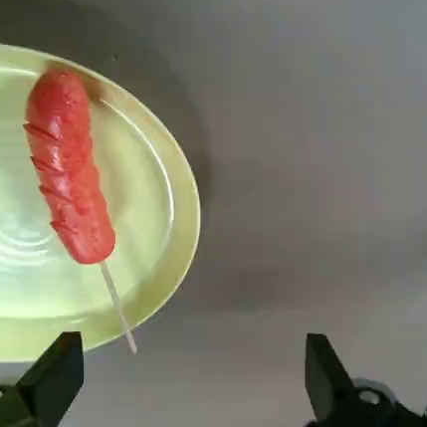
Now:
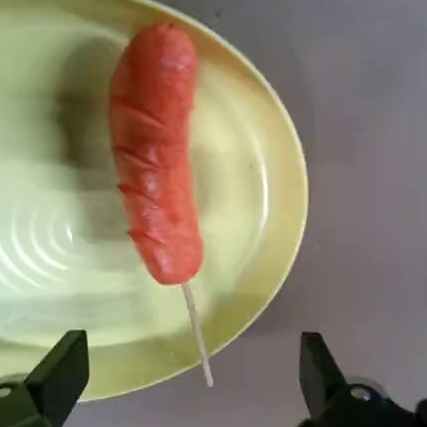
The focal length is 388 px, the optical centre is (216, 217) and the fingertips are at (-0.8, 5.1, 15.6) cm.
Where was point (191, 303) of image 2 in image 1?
[111, 280]
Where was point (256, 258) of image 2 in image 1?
[168, 246]
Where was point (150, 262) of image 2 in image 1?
[68, 245]
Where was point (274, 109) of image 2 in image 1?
[160, 130]
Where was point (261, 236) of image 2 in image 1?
[171, 229]
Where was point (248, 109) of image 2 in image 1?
[144, 129]
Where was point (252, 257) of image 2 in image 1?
[165, 245]
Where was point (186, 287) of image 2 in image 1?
[103, 266]
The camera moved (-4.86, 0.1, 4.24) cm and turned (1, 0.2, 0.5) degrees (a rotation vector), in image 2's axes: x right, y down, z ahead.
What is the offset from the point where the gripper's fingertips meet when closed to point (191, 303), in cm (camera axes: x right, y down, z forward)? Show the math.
In image 1: (111, 280)
Lens distortion: small
Corrected for the turn = (111, 280) rotated by (-1, -0.2, -0.5) degrees = (110, 288)
Disparity in x = 110 - 191 = -81 px
Pixels from centre = 110 - 216 = -106 px
Depth = (focal length * move right - pixels from centre * move ahead) / disparity = (388 * (-4.86) - (-106) * 4.24) / (-81) = (-1885.68 - (-449.44)) / (-81) = -1436.24 / (-81) = 17.7 cm
Right of the camera = (x - centre x) * depth / focal length = (191 - 216) * 17.7 / 388 = -1.1 cm
Down from the camera = (y - centre y) * depth / focal length = (303 - 217) * 17.7 / 388 = 3.9 cm
From the fingertips = (right, down, depth) - fingertips = (-1.1, 3.9, 17.7) - (-0.8, 5.1, 15.6) = (-0.3, -1.2, 2.1) cm
Would closing now pinch that exact spot? no
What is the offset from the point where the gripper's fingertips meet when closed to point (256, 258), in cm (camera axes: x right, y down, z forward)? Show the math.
In image 1: (168, 246)
Lens distortion: small
Corrected for the turn = (168, 246) rotated by (-1, -0.2, -0.5) degrees = (167, 253)
Disparity in x = 167 - 256 = -89 px
Pixels from centre = 167 - 216 = -49 px
Depth = (focal length * move right - pixels from centre * move ahead) / disparity = (388 * (-4.86) - (-49) * 4.24) / (-89) = (-1885.68 - (-207.76)) / (-89) = -1677.92 / (-89) = 18.9 cm
Right of the camera = (x - centre x) * depth / focal length = (256 - 216) * 18.9 / 388 = 1.9 cm
Down from the camera = (y - centre y) * depth / focal length = (258 - 217) * 18.9 / 388 = 2.0 cm
From the fingertips = (right, down, depth) - fingertips = (1.9, 2.0, 18.9) - (-0.8, 5.1, 15.6) = (2.7, -3.1, 3.3) cm
Would closing now pinch that exact spot? no
